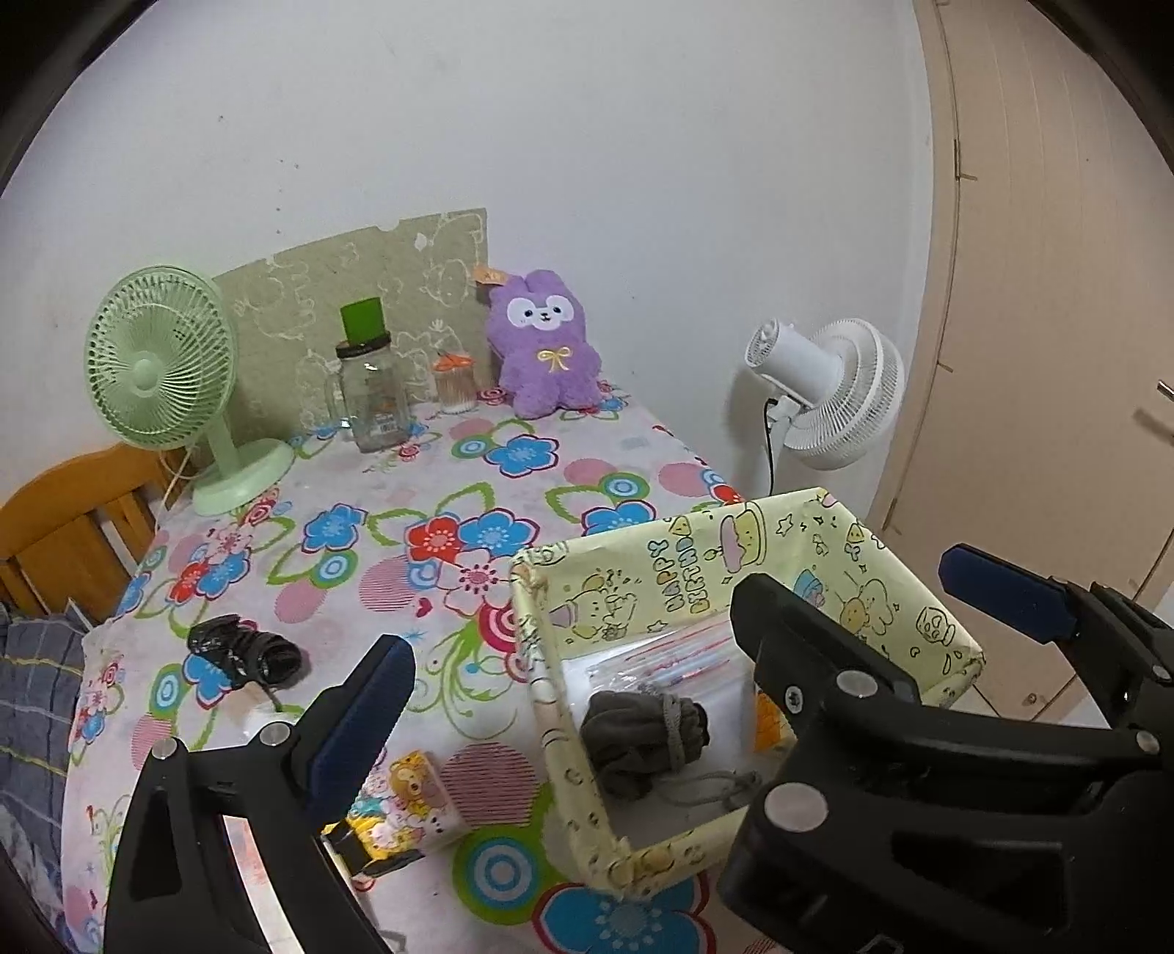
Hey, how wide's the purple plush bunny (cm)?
12 centimetres
